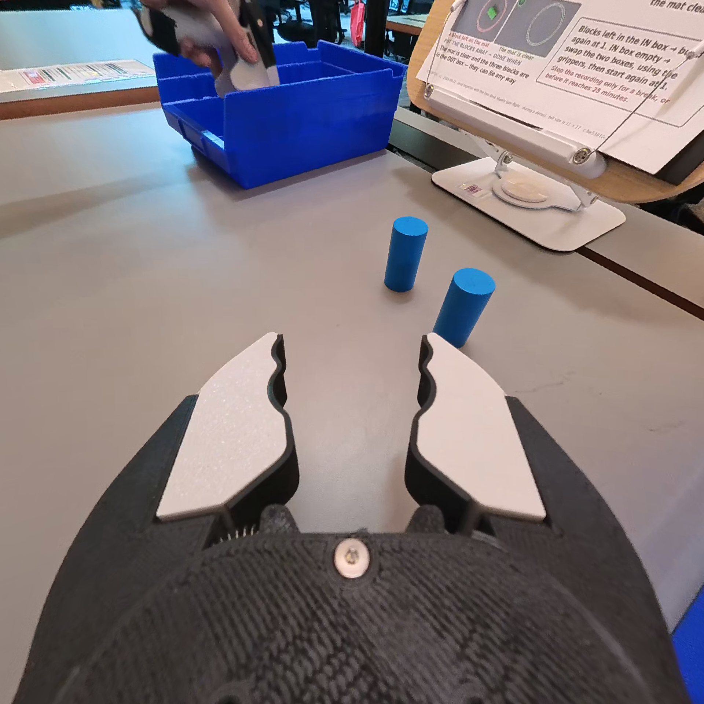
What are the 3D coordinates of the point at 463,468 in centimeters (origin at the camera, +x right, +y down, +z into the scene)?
(2.6, 2.7, 6.9)

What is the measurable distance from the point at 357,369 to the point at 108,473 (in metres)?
0.172

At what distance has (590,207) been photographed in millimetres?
396

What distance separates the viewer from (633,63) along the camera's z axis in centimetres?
22.6

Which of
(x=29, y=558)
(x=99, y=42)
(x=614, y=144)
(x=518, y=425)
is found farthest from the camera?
(x=99, y=42)

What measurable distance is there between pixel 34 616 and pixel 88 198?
16.62 inches

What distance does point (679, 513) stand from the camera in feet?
0.587

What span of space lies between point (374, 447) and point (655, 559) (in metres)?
0.166

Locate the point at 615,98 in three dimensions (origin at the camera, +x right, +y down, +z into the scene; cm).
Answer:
(20.7, -19.9, 23.2)

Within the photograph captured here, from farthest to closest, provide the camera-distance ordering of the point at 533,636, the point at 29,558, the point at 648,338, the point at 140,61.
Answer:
the point at 140,61, the point at 648,338, the point at 29,558, the point at 533,636

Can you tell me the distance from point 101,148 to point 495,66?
547mm

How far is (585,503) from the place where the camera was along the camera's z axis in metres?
0.062

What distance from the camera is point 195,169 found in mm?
423

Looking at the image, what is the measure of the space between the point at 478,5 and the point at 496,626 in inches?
19.10

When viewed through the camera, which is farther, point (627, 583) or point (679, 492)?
point (679, 492)

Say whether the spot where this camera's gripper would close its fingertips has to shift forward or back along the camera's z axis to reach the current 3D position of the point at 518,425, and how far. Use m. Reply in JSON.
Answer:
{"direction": "back", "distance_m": 0.065}

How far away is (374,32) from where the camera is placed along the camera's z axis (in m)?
0.711

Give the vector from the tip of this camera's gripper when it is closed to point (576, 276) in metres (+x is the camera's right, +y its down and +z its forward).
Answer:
(0.239, -0.073, 0.169)

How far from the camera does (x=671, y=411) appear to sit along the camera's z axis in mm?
221

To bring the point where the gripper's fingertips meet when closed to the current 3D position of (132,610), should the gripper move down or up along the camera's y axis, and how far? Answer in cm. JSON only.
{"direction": "down", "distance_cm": 4.6}

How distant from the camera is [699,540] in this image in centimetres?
17.1

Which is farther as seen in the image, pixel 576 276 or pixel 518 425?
pixel 576 276

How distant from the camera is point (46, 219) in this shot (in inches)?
13.14

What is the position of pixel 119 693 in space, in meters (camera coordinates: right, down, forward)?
(-0.029, 0.043, 0.037)

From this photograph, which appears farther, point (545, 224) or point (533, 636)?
point (545, 224)

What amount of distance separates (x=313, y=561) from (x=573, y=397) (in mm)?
248

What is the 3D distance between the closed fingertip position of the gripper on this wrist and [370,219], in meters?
0.271
